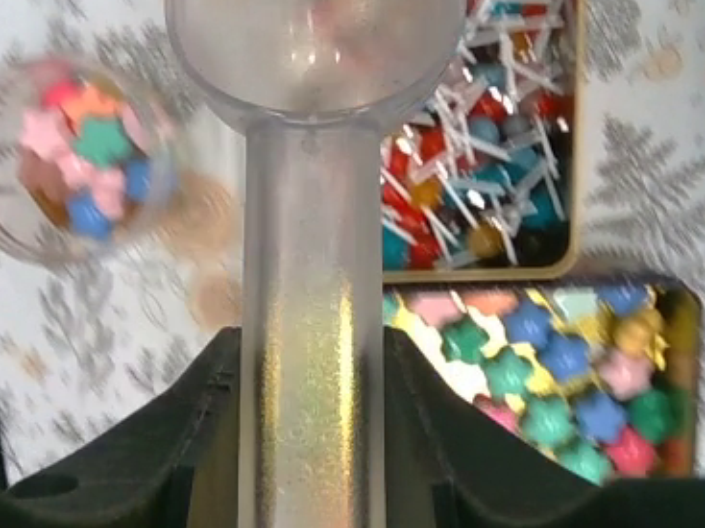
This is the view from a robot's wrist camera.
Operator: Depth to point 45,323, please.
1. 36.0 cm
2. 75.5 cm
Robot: 1
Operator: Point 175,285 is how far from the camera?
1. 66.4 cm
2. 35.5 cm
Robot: 2
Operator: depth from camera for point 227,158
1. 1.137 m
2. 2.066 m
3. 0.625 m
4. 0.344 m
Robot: 4
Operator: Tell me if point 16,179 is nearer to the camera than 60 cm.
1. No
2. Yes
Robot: 2
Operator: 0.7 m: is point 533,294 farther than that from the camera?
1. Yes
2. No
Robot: 2
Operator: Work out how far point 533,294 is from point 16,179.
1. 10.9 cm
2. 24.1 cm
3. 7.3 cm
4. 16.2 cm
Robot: 2
